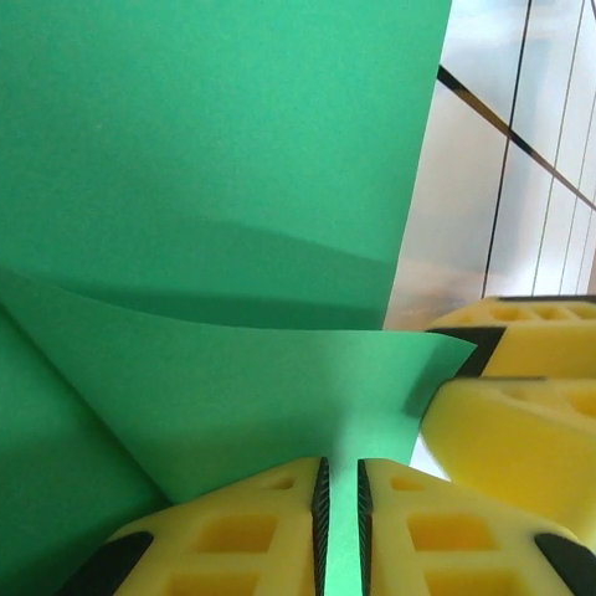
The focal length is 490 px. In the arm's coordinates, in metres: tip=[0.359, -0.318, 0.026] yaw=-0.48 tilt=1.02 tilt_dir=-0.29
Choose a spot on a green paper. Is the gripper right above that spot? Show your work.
Green paper: pixel (194, 160)
Where the gripper would land: (331, 474)
Gap right in the picture: about -0.017 m
Gap up in the picture: about 0.059 m
Picture right, in the arm's axes = (cos(yaw), sin(yaw)) = (cos(-0.48), sin(-0.48)) = (0.887, -0.462)
Picture up, in the arm's axes = (-sin(yaw), cos(yaw)) = (0.462, 0.887)
Move = gap right * picture right + gap up * picture up = -0.017 * (0.887, -0.462) + 0.059 * (0.462, 0.887) = (0.012, 0.060) m
Target = tip + move = (0.359, -0.318) + (0.012, 0.060) = (0.371, -0.258) m
Length of the move = sqrt(0.012^2 + 0.060^2) = 0.061 m
Lined up (within 0.02 m)? 0.061 >= 0.02, so no
